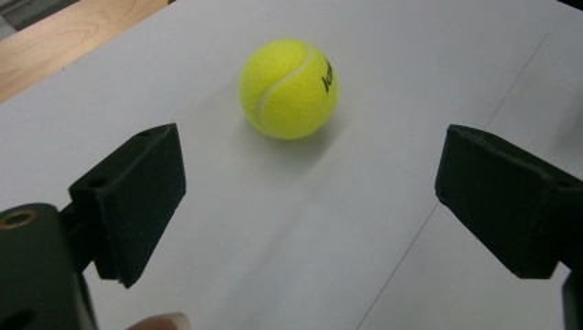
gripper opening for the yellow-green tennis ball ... 6.1 cm.
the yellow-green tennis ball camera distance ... 17.4 cm.
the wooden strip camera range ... 28.8 cm.
